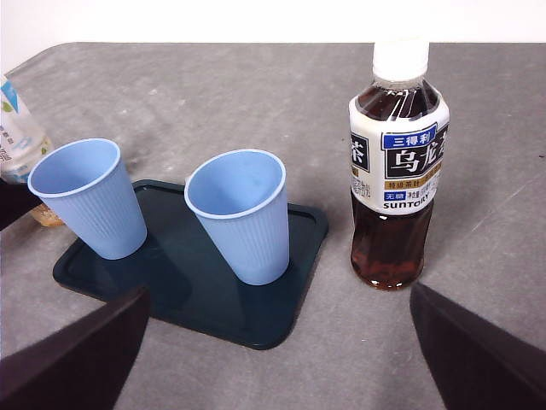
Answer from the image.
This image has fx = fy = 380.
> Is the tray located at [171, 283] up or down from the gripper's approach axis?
down
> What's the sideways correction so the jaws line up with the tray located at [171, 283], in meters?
left by 0.107 m
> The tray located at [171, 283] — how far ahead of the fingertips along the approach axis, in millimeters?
about 219 mm
